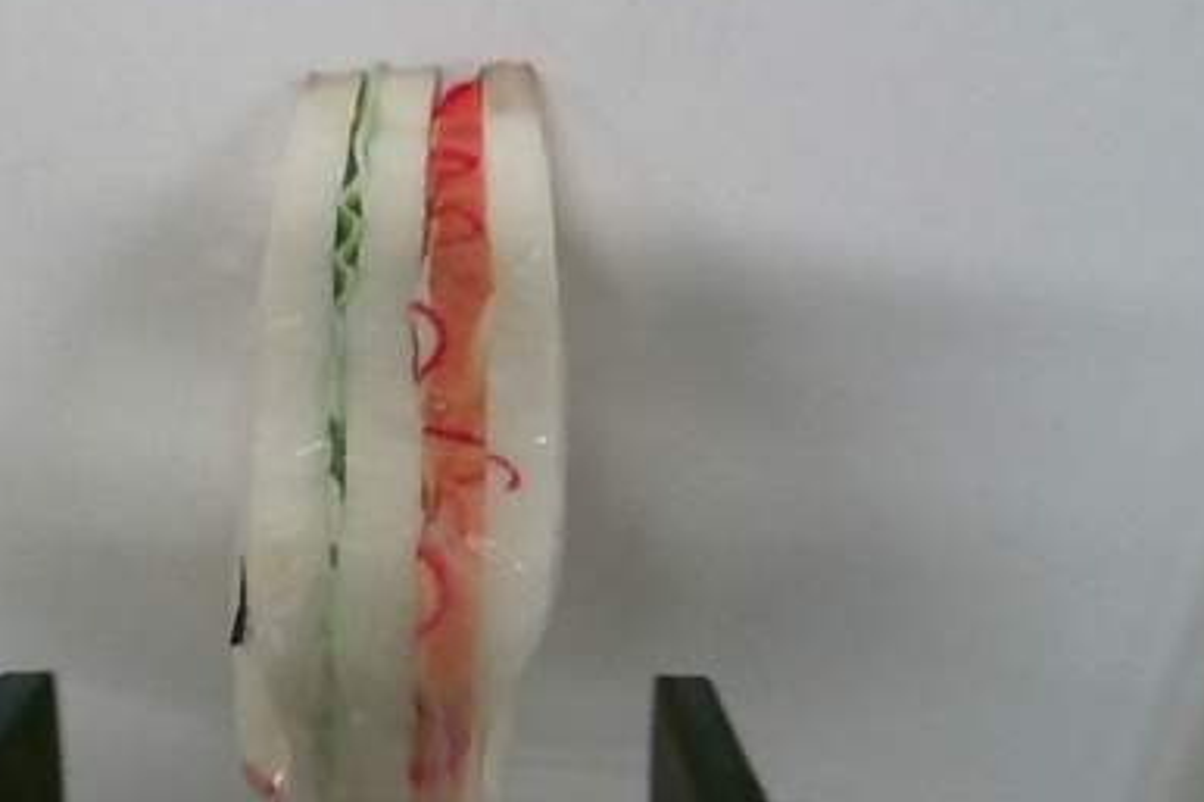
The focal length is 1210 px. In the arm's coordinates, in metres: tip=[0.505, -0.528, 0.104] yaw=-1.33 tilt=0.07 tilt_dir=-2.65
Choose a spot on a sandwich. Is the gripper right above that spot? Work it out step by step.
Sandwich: pixel (397, 466)
Spot straight below the gripper: (368, 674)
Gap right in the image ≈ 0.004 m
Gap up in the image ≈ 0.026 m
Image right, in the arm's axes = (cos(yaw), sin(yaw)) = (cos(-1.33), sin(-1.33)) = (0.238, -0.971)
Image up, in the arm's axes = (-sin(yaw), cos(yaw)) = (0.971, 0.238)
Move = gap right × image right + gap up × image up = 0.004 × (0.238, -0.971) + 0.026 × (0.971, 0.238) = (0.026, 0.002) m
Goal = tip + move = (0.505, -0.528) + (0.026, 0.002) = (0.531, -0.526) m
Length of the move = √(0.026² + 0.002²) = 0.026 m
Lined up (within 0.02 m)? 0.026 ≥ 0.02, so no
